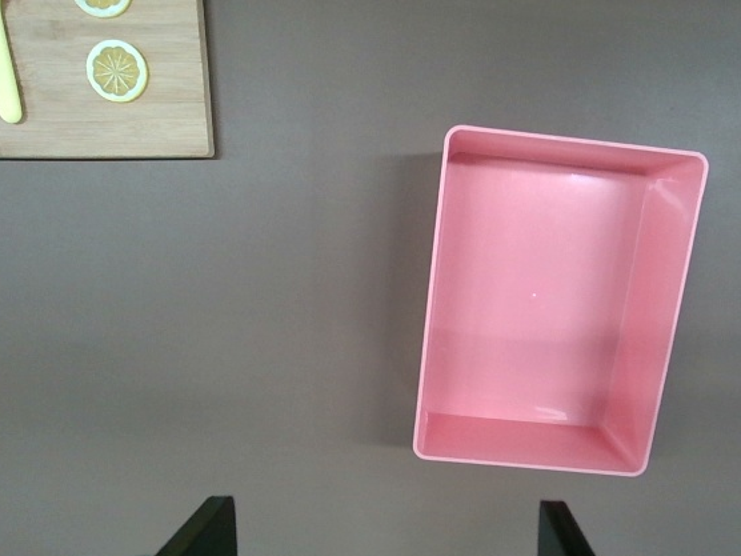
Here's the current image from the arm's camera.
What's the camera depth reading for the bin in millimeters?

578 mm

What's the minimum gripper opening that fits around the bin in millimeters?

255 mm

